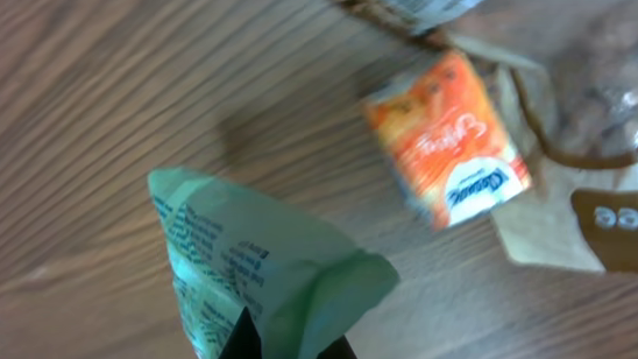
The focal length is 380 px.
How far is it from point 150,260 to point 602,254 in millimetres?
247

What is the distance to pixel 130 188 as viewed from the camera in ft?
0.739

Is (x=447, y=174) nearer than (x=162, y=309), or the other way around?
(x=447, y=174)

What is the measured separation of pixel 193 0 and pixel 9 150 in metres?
0.150

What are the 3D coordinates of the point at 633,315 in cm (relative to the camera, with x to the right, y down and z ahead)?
(18.7, 8.1, 23.1)

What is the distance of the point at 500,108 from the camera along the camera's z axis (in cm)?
19.9

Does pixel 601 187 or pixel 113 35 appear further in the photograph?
pixel 113 35

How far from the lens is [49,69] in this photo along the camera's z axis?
0.207 m

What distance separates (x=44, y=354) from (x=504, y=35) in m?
0.357

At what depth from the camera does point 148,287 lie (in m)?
0.246

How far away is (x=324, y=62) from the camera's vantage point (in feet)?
0.649

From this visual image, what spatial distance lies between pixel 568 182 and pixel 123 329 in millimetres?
281

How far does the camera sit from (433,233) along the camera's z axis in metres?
0.223

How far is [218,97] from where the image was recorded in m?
0.206

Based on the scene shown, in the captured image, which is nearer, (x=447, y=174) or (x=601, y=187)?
(x=601, y=187)

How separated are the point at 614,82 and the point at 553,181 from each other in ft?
0.158

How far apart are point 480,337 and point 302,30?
0.702 feet

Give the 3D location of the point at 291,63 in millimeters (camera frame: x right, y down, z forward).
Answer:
(-15, -61, 199)

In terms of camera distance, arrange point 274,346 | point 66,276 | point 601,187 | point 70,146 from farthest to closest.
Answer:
1. point 66,276
2. point 70,146
3. point 601,187
4. point 274,346

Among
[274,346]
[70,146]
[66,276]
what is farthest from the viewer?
[66,276]

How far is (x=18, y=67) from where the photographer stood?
0.207 m

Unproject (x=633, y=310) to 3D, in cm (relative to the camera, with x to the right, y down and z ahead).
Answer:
(18.6, 7.8, 23.0)

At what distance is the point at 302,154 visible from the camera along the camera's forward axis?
0.213 meters
